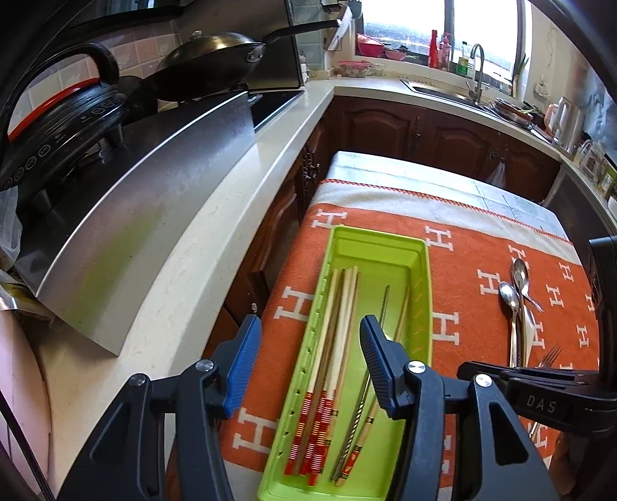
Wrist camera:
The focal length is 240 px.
Input: checking depth order, pixel 221,331 or pixel 210,378 nearer the camera? Answer in a sentence.
Output: In the comparison between pixel 221,331 and pixel 210,378, the closer to the camera is pixel 210,378.
Input: Quick one: pixel 324,291 nearer the lens than pixel 378,73?
Output: Yes.
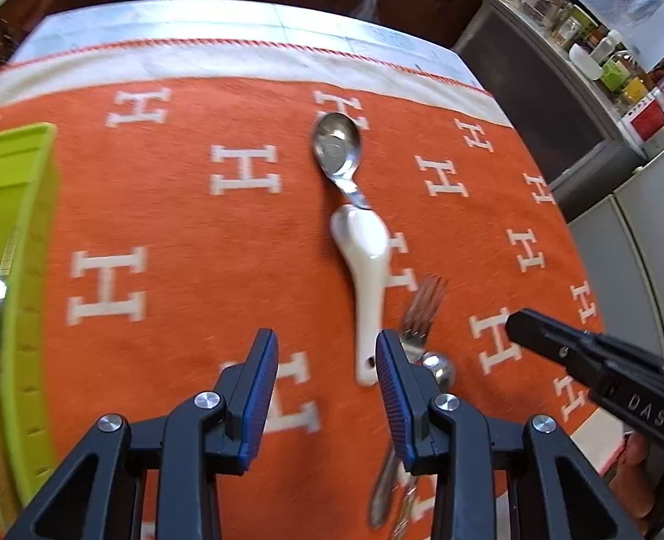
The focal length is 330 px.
Input: checking depth order, pixel 108,335 or pixel 541,389 nearer the camera? Answer in a sentence.
Output: In the comparison between pixel 108,335 and pixel 541,389, the closer to the camera is pixel 108,335.
Input: Quick one: pixel 177,241 nearer the lens than pixel 193,379?
Output: No.
